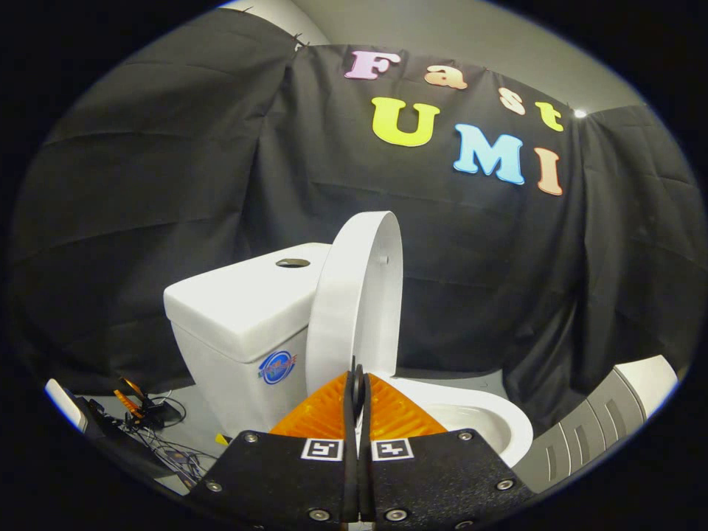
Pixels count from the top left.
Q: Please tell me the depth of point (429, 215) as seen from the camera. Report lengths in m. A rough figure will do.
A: 0.97 meters
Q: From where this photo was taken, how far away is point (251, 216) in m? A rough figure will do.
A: 0.97 meters
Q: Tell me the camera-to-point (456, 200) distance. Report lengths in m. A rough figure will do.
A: 0.95 meters
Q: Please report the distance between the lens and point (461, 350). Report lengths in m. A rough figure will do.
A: 1.04 meters
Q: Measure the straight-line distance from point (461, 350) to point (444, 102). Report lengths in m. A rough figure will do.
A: 1.44 meters
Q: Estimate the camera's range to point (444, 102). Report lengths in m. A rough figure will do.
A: 0.88 meters
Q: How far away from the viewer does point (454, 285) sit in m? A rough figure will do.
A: 1.00 meters
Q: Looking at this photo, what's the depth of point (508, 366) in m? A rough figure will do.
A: 1.01 meters
